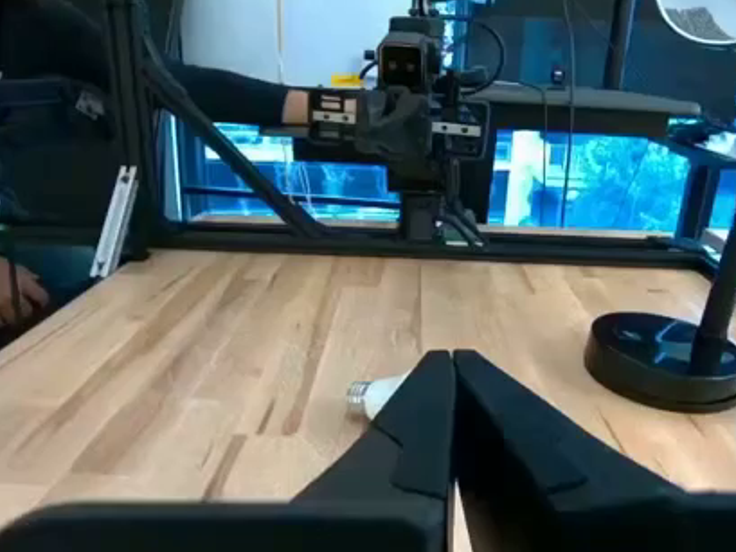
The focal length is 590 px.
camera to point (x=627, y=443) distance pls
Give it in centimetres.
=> 39.4 centimeters
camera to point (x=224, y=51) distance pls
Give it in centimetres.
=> 296.2 centimeters
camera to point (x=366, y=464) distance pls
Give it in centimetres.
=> 6.4 centimeters
